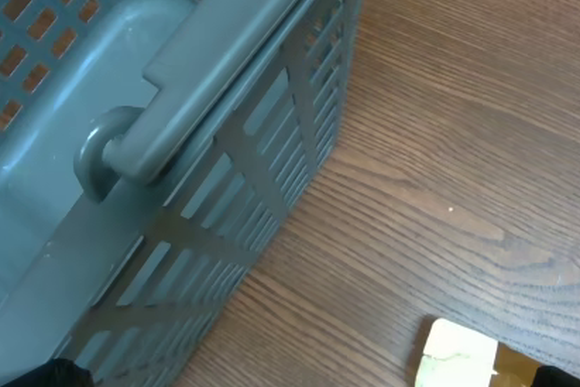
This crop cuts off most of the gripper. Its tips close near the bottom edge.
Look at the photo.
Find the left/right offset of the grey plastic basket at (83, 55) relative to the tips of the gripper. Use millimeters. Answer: left by 189 mm
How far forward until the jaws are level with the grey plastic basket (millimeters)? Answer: 343 mm
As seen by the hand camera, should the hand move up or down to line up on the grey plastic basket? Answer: up
